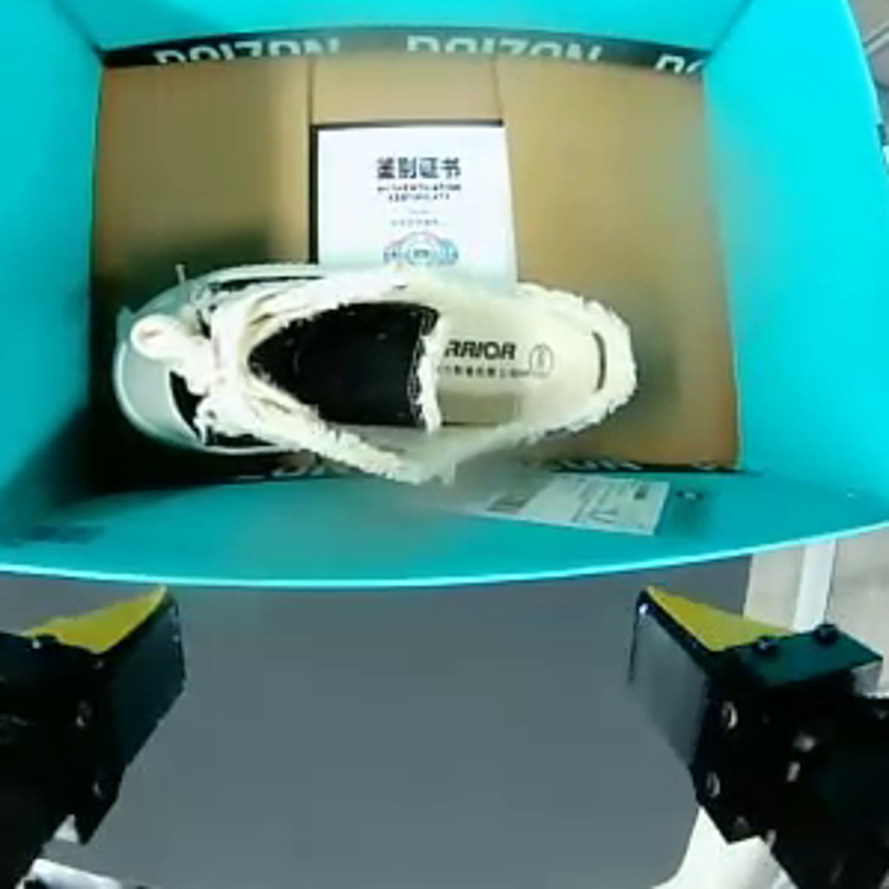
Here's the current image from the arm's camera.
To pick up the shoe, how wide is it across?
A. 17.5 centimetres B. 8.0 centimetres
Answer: B.
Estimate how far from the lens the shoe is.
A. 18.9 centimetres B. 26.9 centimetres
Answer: B.
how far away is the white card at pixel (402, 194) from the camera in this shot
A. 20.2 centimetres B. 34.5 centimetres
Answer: B.
